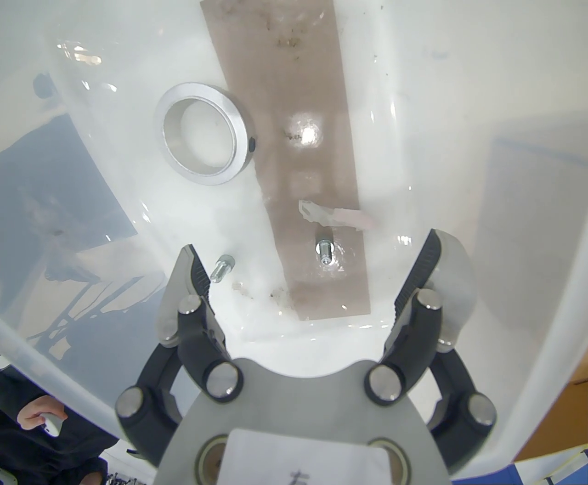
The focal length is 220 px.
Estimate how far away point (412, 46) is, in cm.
9.8
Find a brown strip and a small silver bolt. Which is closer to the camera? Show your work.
Brown strip: pixel (278, 53), depth ≈ 10.1 cm
Small silver bolt: pixel (225, 263), depth ≈ 15.7 cm
Comparison: 10.1 < 15.7
Answer: brown strip
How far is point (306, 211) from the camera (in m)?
0.142
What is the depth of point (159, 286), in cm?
17.1
